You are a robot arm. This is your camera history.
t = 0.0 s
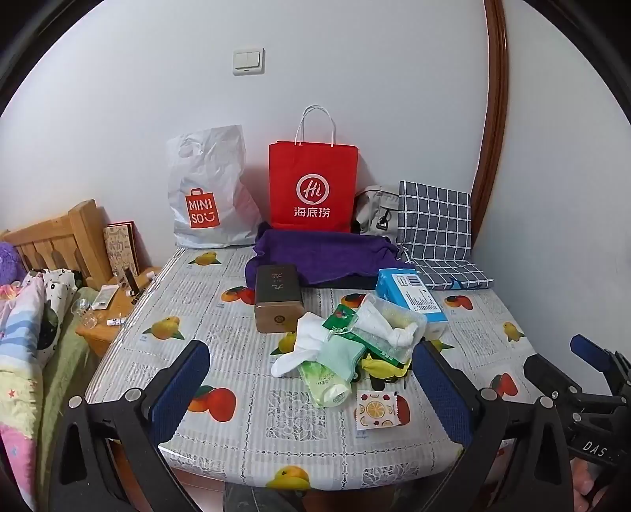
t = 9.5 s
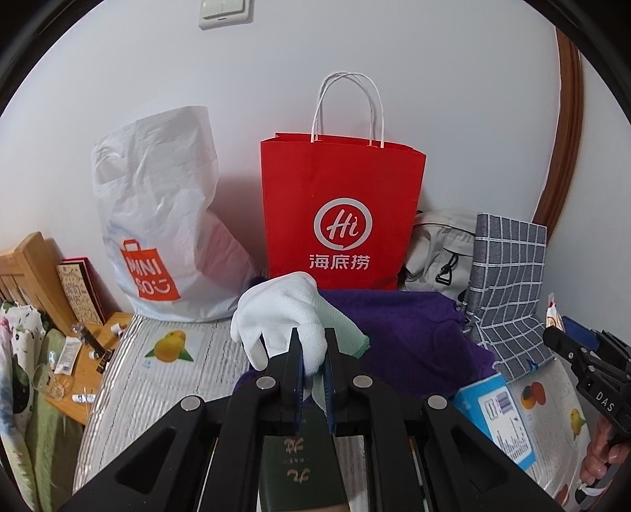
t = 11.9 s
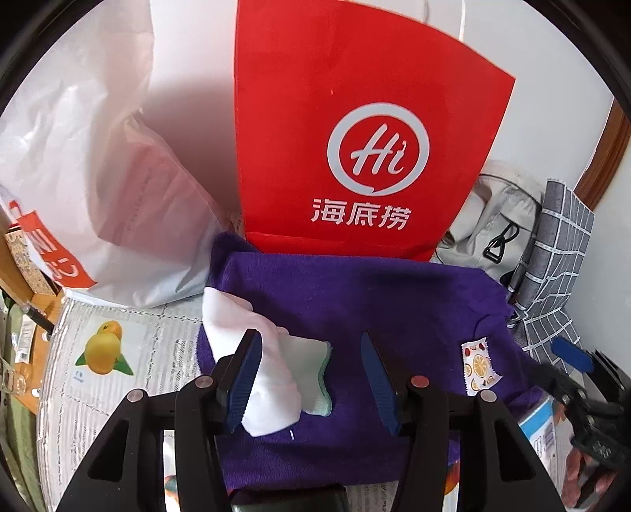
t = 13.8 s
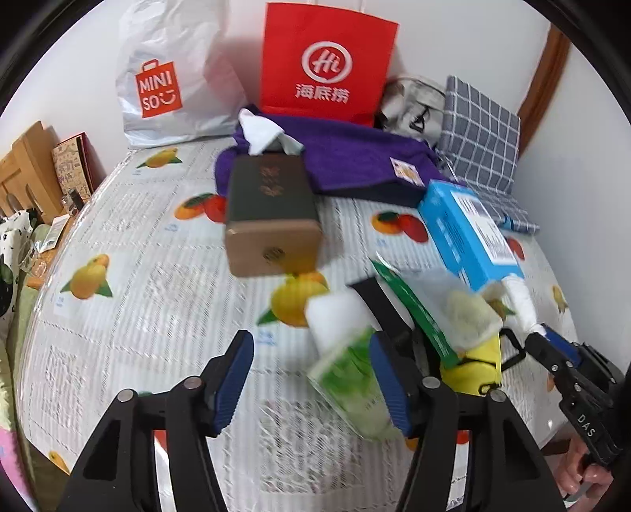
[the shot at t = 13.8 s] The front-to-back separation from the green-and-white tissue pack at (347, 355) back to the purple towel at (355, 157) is two hundred twenty-eight millimetres.
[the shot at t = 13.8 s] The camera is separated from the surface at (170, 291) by two hundred two millimetres.
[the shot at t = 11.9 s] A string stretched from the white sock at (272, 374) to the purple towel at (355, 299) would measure one hundred forty-two millimetres.
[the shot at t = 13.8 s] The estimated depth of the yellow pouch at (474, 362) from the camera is one hundred sixty-seven millimetres.
